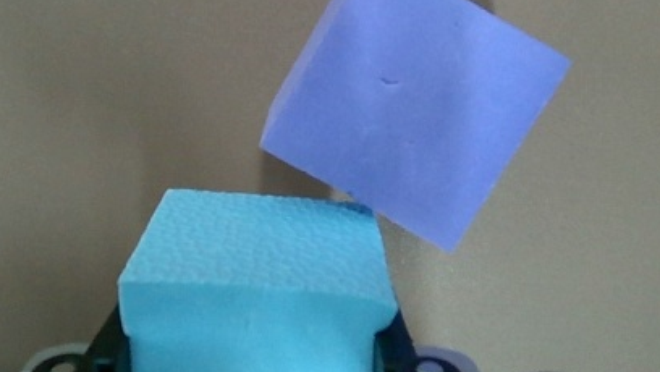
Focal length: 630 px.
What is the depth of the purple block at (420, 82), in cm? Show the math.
Actual span ≈ 5.9 cm
Endpoints: (354, 196), (468, 1)
Span in pixels = √((468 − 354)² + (196 − 1)²) = 226 px
Depth = focal length × actual span ÷ span in pixels = 630 × 5.9 ÷ 226 = 16.4 cm
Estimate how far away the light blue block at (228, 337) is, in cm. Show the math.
Actual span ≈ 5.1 cm
Endpoints: (130, 335), (373, 341)
Span in pixels = √((373 − 130)² + (341 − 335)²) = 243 px
Depth = focal length × actual span ÷ span in pixels = 630 × 5.1 ÷ 243 = 13.2 cm
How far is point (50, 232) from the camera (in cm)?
23.1
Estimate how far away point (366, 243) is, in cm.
15.4
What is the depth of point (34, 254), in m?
0.232
